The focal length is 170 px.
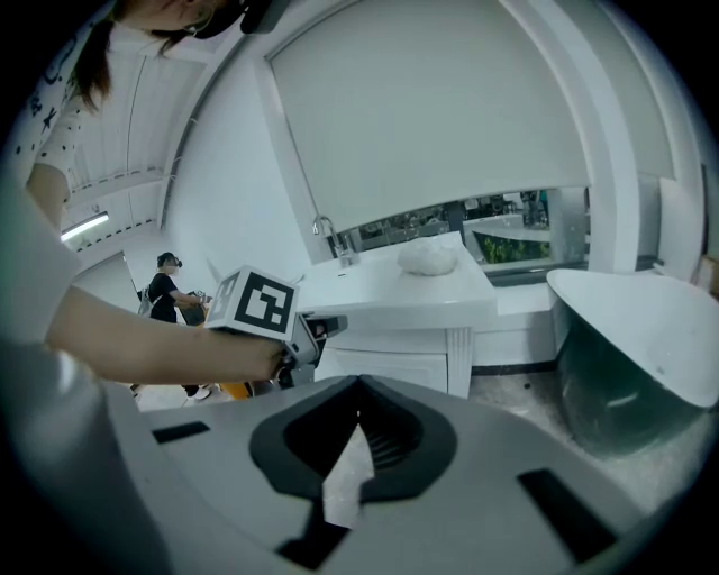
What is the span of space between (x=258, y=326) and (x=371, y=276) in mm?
496

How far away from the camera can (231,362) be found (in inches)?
5.08

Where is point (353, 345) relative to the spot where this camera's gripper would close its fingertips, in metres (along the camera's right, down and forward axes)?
(-0.016, 0.095, 0.302)

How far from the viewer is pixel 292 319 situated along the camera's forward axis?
15.3 centimetres

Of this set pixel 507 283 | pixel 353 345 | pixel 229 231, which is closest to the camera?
pixel 353 345

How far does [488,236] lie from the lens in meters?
1.25

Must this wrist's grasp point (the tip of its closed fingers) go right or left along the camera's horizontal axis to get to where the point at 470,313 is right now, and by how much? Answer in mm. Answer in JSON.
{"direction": "right", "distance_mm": 166}

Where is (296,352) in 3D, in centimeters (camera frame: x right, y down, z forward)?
(-6.5, 6.5, 15.5)

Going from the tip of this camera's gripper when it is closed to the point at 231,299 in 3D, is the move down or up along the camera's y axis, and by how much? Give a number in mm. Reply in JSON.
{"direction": "up", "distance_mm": 42}

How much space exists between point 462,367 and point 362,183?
918 millimetres

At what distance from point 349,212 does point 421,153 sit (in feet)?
1.61

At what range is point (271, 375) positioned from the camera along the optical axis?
154 millimetres

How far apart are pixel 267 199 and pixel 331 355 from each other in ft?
3.18

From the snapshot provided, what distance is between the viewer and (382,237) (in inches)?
57.03

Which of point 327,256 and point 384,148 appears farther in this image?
point 327,256

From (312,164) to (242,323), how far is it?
1.09 m

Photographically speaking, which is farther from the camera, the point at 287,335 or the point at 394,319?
the point at 394,319

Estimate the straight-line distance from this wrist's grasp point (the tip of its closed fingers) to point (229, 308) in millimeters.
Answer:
107

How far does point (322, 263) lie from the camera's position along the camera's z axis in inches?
36.65

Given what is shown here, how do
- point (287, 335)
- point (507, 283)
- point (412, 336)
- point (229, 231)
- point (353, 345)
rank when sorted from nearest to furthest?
point (287, 335) < point (412, 336) < point (353, 345) < point (507, 283) < point (229, 231)

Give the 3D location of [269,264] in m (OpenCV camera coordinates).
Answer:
(-0.662, -0.150, 1.112)

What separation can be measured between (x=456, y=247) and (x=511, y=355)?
712 millimetres

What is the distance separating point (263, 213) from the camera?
0.95 metres

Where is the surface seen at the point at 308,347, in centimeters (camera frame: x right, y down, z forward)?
(-5.6, 6.4, 16.6)

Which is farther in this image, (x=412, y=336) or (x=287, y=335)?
(x=412, y=336)

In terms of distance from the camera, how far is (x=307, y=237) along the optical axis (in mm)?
947

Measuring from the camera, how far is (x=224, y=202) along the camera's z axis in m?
1.06
